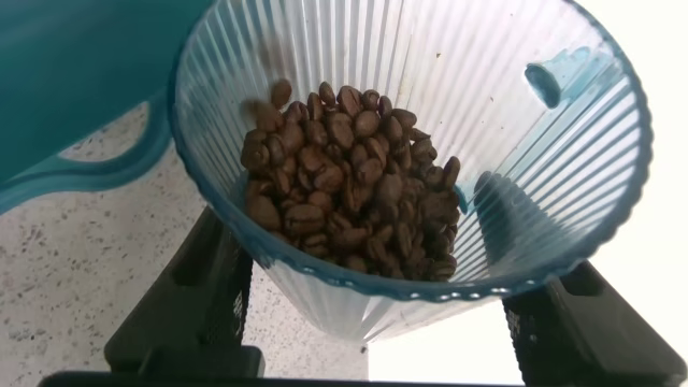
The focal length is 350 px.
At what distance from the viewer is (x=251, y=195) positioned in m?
0.11

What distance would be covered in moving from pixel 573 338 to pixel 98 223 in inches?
8.55

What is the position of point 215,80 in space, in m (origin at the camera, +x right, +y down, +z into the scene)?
(-0.035, -0.033, 0.096)

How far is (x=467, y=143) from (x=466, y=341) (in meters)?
0.38

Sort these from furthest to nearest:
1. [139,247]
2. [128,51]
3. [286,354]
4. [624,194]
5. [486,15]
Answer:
[286,354] → [139,247] → [128,51] → [486,15] → [624,194]

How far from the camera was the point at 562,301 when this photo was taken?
78mm

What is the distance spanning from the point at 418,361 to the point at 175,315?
19.48 inches

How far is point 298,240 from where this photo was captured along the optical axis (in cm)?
10.7

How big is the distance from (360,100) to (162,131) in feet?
0.25

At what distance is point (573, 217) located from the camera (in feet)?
0.29

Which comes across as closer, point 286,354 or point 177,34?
point 177,34

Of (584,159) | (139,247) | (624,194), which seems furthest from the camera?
(139,247)

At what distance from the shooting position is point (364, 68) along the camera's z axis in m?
0.14

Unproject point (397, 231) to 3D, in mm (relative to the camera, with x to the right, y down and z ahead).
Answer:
(18, 11, 114)

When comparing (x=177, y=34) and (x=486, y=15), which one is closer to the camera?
(x=486, y=15)

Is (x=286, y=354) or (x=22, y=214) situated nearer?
(x=22, y=214)

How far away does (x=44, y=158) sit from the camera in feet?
0.35

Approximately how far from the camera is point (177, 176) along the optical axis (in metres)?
0.22

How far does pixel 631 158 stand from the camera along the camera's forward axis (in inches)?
3.21

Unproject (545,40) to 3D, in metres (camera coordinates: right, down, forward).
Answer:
(0.063, -0.049, 0.107)

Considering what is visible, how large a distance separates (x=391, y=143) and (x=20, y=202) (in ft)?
0.39

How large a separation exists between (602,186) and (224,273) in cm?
9.4

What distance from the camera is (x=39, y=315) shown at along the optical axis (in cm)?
17.6
